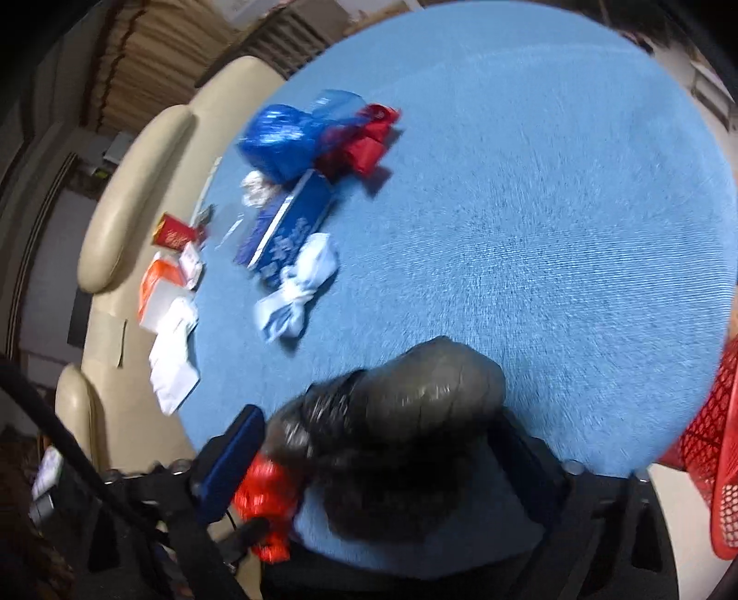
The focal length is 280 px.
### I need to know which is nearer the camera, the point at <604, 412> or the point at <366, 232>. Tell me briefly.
The point at <604, 412>, I think.

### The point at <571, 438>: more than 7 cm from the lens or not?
Yep.

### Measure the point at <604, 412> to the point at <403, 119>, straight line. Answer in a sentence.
I'd say 26.9 cm.

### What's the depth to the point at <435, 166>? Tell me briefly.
About 17.8 cm from the camera.

